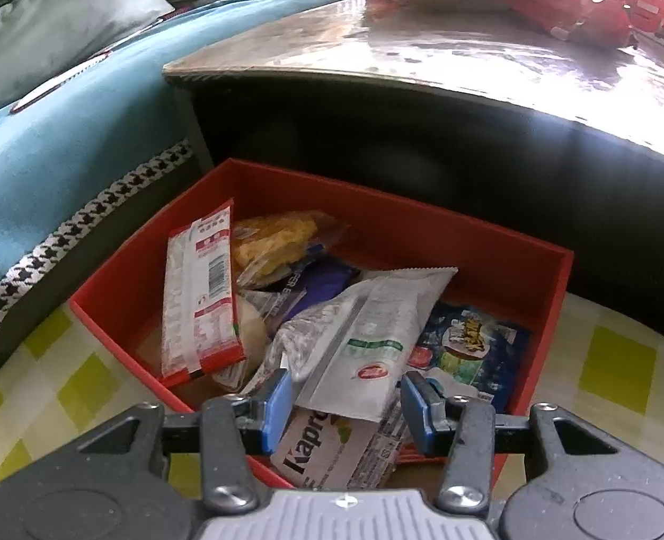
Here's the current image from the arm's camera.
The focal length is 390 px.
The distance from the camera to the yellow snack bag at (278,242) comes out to twenty-seven centimetres.
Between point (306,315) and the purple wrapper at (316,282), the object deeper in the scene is the purple wrapper at (316,282).
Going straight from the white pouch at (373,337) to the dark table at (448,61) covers twenty centimetres.
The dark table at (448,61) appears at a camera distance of twenty-five centimetres.
